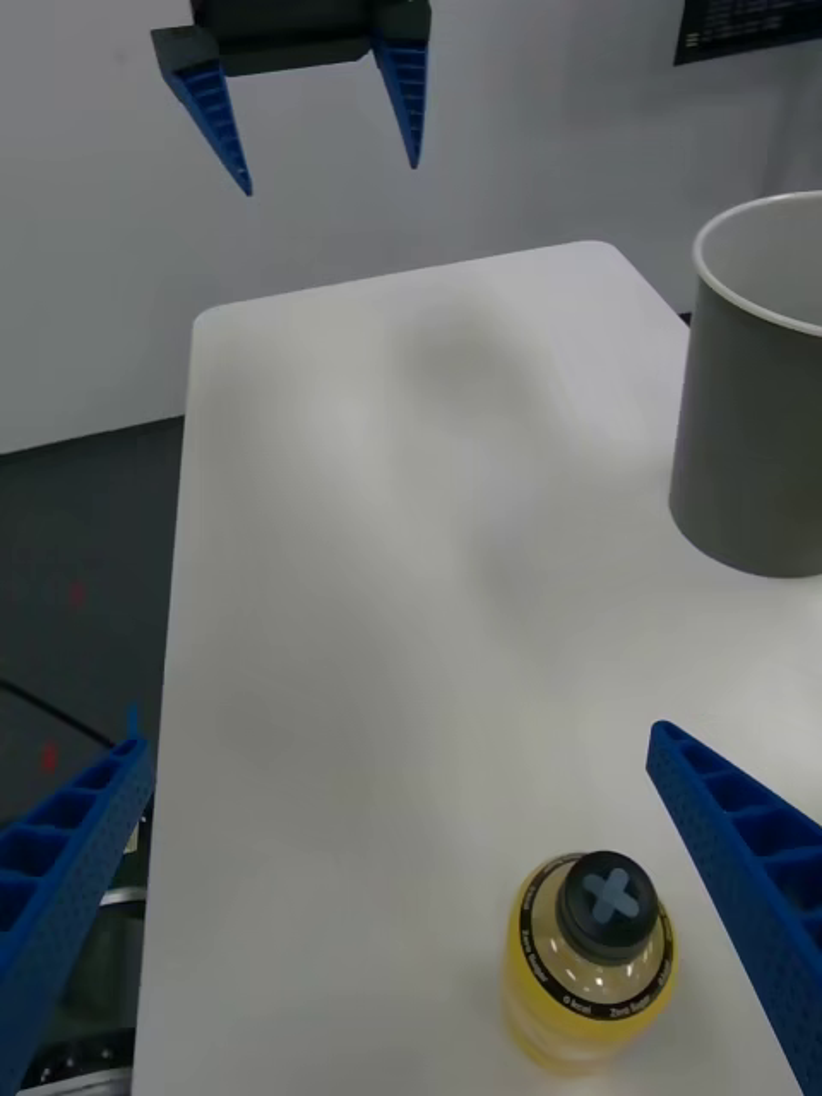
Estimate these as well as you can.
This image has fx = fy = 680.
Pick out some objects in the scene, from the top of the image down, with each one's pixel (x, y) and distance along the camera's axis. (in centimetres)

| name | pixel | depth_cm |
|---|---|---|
| gray trash bin | [747, 488] | 49.3 |
| yellow bottle | [591, 951] | 21.3 |

